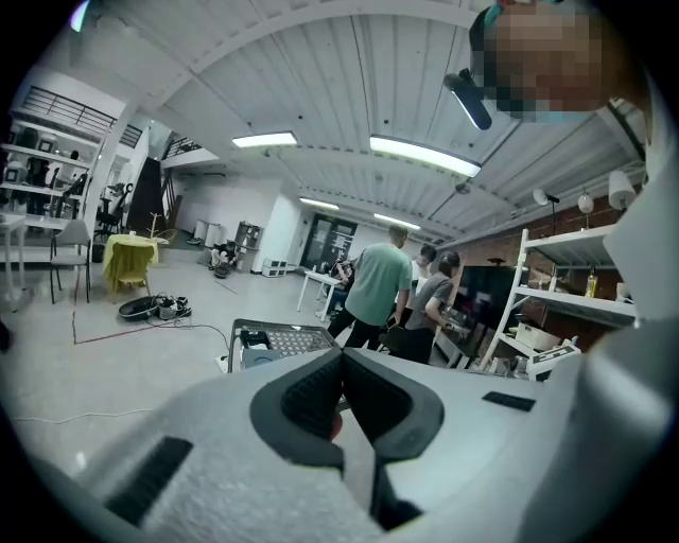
point (460, 348) depth value: 6.0 feet
more distant of point (260, 174) / point (299, 132): Point (260, 174)
point (376, 214) depth estimate: 12.9 feet
point (366, 316) depth value: 4.9 feet
point (324, 178) vs point (330, 252) farther: Point (330, 252)
